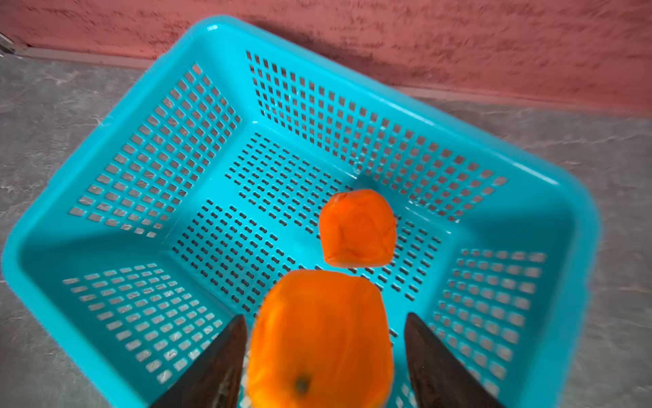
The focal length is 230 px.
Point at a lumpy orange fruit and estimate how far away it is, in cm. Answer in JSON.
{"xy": [356, 217], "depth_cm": 19.4}
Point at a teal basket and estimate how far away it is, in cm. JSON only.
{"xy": [155, 242], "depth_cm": 26.4}
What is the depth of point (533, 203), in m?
0.162
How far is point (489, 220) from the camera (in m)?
0.201
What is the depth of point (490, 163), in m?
0.164
